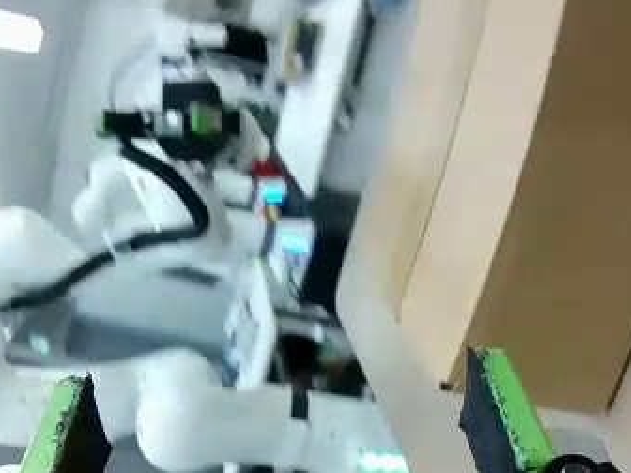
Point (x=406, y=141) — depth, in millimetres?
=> 517 mm.
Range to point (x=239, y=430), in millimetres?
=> 828 mm.
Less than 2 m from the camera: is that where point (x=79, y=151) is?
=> No.
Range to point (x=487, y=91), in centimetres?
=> 37.1 cm.
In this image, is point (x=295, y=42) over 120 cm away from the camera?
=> Yes.
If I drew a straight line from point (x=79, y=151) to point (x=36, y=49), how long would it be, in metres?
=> 1.308 m.
